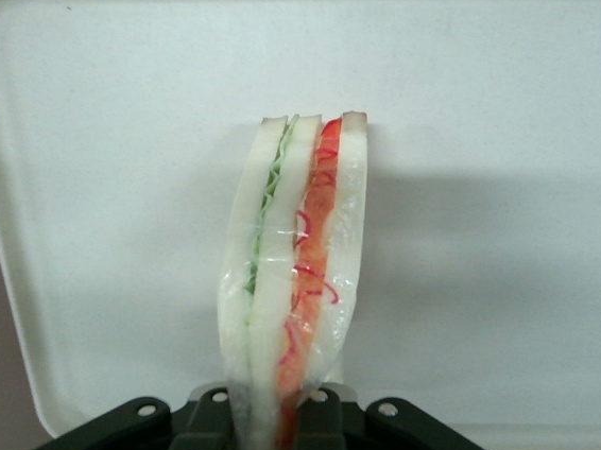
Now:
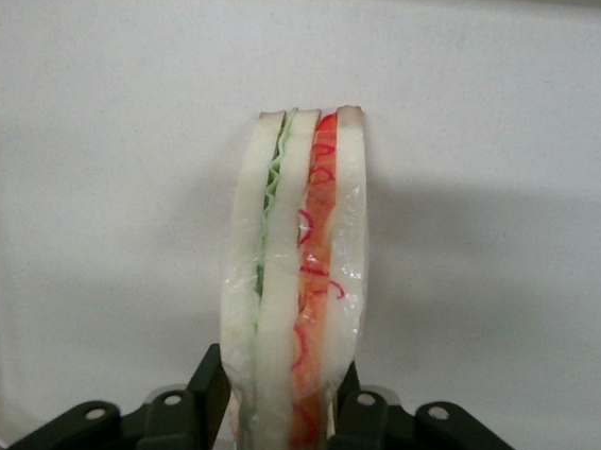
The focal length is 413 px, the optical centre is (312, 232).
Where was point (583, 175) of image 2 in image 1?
[573, 141]
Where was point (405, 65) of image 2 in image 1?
[398, 56]
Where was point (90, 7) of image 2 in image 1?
[108, 34]
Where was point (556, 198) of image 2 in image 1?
[551, 165]
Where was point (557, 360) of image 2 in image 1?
[567, 316]
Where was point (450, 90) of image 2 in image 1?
[442, 75]
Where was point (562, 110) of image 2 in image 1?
[547, 83]
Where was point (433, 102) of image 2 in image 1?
[428, 88]
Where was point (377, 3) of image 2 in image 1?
[368, 3]
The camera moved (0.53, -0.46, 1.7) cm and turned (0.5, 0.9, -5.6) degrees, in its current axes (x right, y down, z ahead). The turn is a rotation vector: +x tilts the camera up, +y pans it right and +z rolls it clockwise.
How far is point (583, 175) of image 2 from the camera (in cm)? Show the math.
In image 1: (573, 141)
Lens distortion: small
Corrected for the turn = (573, 141) rotated by (-0.5, -0.9, 5.6) degrees = (571, 171)
Parallax in x = 571 − 583 = -12 px
Pixels from centre = 571 − 312 = 259 px
Depth = (focal length × move right − pixels from centre × move ahead) ÷ parallax = (413 × 0.53 − 259 × 1.7) ÷ (-12) = (218.89 − 440.3) ÷ (-12) = -221.41 ÷ (-12) = 18.5 cm
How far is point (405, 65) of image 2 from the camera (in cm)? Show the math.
In image 1: (398, 56)
Lens distortion: small
Corrected for the turn = (398, 56) rotated by (-0.5, -0.9, 5.6) degrees = (407, 70)
Parallax in y = 70 − 65 = 5 px, too small to triangulate
Depth by eye ≈ 17.8 cm
